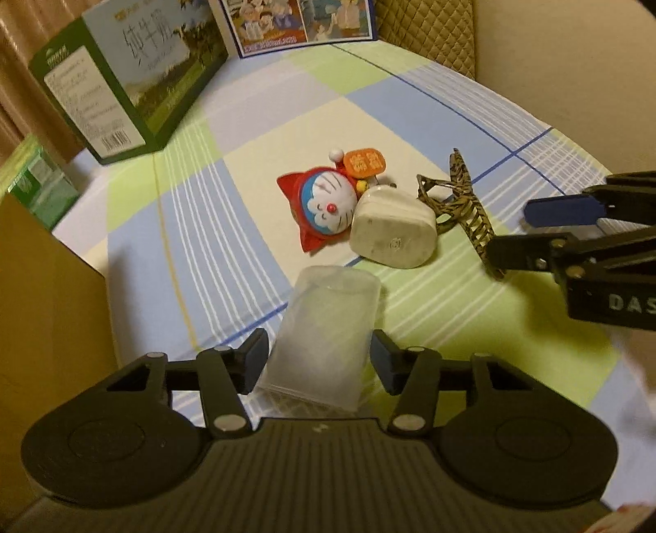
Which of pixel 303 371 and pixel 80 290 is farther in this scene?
pixel 80 290

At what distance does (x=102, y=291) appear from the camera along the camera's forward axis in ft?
0.710

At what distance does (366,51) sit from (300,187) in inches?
12.43

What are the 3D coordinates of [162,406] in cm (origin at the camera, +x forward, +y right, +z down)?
(6.0, -3.8, 3.5)

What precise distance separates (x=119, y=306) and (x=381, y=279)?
209 mm

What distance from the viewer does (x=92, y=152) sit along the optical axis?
310mm

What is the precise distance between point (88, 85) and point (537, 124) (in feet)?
1.574

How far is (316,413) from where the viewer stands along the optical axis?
15.0 centimetres

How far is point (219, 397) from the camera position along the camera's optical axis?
0.070 meters

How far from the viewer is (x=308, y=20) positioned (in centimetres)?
35.2

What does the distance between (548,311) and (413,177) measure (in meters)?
0.140

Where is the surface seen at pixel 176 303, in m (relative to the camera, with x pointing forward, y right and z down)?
(0.205, -0.105, 0.031)

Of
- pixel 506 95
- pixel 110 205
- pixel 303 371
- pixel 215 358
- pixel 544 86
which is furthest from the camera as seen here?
pixel 506 95

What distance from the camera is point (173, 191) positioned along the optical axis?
0.269 meters

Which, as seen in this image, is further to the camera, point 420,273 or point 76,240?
point 76,240

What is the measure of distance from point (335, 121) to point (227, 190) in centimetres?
12.3

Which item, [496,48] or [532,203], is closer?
[532,203]

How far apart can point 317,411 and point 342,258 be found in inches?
3.83

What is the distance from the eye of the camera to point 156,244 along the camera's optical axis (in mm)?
238

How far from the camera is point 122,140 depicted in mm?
293

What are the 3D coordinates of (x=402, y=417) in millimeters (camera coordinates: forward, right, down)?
(62, 19, 36)

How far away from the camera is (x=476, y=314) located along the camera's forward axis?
0.164 metres

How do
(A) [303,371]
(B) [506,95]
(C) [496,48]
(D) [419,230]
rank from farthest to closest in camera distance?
(B) [506,95]
(C) [496,48]
(D) [419,230]
(A) [303,371]
